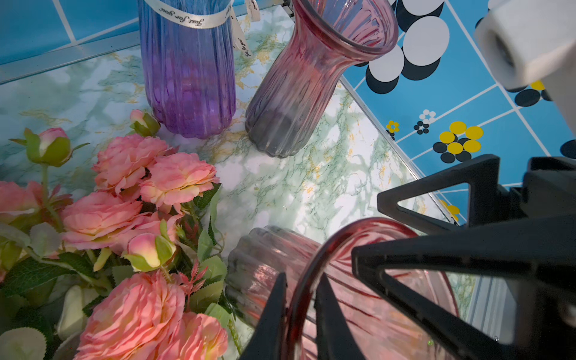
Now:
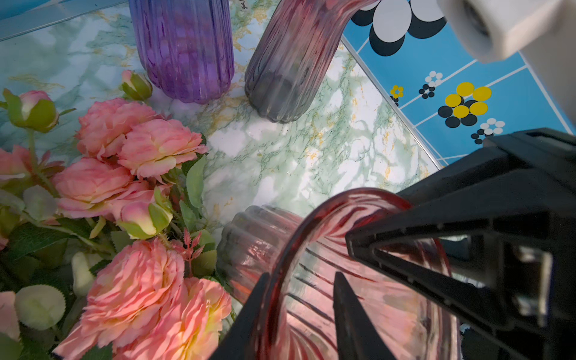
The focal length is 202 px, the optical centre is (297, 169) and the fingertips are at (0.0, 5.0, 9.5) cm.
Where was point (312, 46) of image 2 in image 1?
[311, 87]
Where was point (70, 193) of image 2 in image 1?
[76, 227]
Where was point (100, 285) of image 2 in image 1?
[97, 321]
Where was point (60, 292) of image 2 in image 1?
[43, 334]
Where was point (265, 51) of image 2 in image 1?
[267, 91]
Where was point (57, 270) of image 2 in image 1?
[40, 310]
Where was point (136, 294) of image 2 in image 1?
[135, 329]
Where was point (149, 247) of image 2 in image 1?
[150, 281]
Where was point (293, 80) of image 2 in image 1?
[293, 117]
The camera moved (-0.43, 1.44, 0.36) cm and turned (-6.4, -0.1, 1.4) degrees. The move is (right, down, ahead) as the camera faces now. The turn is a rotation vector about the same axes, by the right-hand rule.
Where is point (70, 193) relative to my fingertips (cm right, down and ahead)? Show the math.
Same point in image 1: (76, 227)
Lens distortion: small, but non-square pixels can throw off triangulation
Estimated depth ≈ 16.3 cm
Right of the camera = (x - centre x) × depth / focal length = (70 - 297) × 16.3 / 202 = -18.3 cm
Down from the camera = (y - centre y) × depth / focal length = (193 - 169) × 16.3 / 202 = 1.9 cm
From the fingertips = (right, down, depth) - fingertips = (-18.3, 1.9, 16.3) - (0.0, 5.0, 9.5) = (-18.3, -3.1, 6.8) cm
Is that point where the fingertips would close? no
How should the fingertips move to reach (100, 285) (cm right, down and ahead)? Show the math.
Same point in image 1: (97, 321)
Lens distortion: small, but non-square pixels can throw off triangulation
Estimated depth ≈ 14.9 cm
Right of the camera ≈ -14.6 cm
Down from the camera ≈ 8.0 cm
From the fingertips = (right, down, depth) - fingertips = (-14.6, 8.0, 14.9) - (0.0, 5.0, 9.5) = (-14.6, 3.0, 5.4) cm
Is that point where the fingertips would close? no
